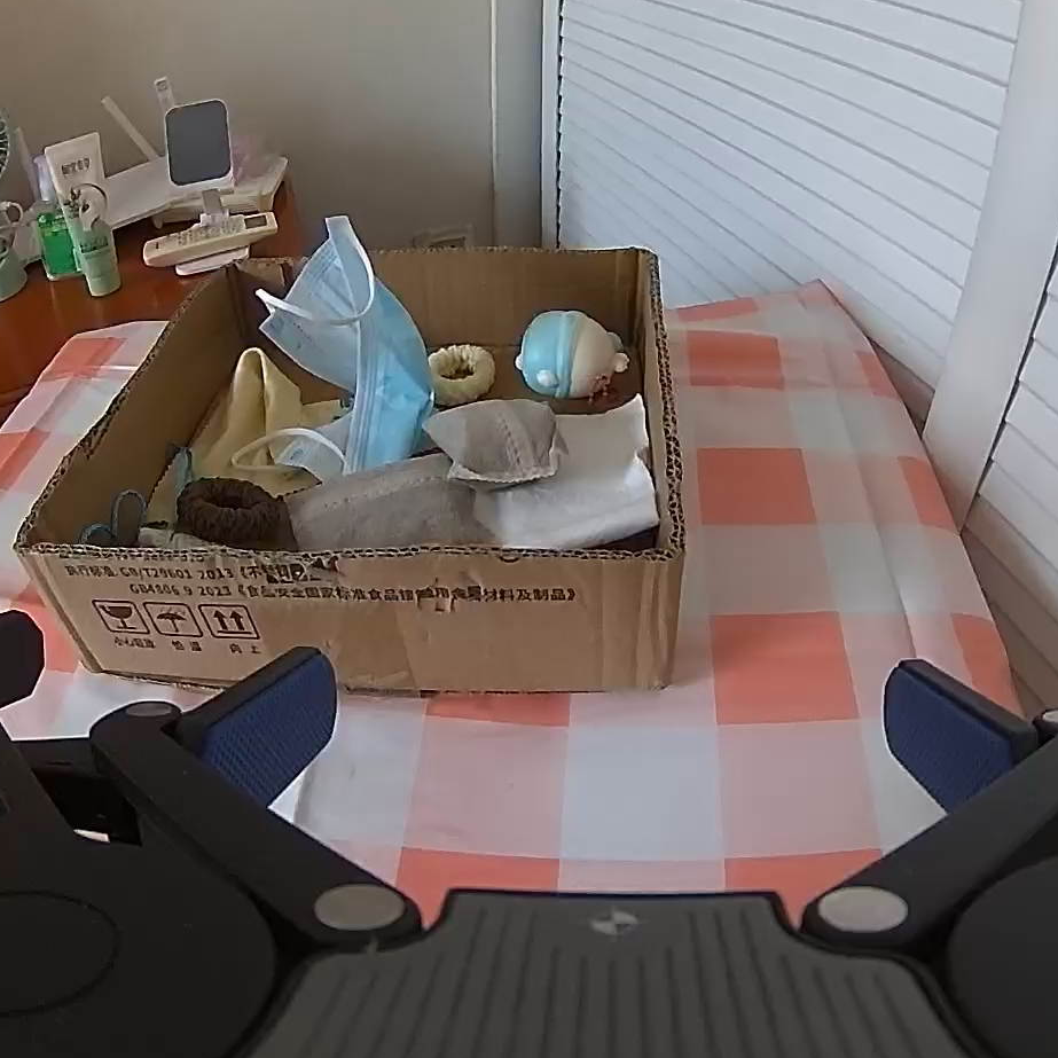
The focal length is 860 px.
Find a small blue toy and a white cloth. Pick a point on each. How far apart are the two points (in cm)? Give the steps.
Small blue toy: at (569, 352), depth ≈ 42.5 cm
White cloth: at (600, 496), depth ≈ 35.6 cm
Difference across the image ≈ 7.1 cm
Depth difference = 42.5 − 35.6 = 6.9 cm
Straight-line distance = √(difference across the image² + depth difference²) = √(7.1² + 6.9²) = 9.9 cm
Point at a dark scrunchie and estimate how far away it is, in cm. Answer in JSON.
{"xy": [230, 511], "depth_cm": 34.1}
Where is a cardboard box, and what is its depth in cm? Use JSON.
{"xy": [415, 616], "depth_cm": 28.7}
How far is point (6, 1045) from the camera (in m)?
0.034
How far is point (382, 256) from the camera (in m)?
0.464
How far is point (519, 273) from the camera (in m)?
0.474
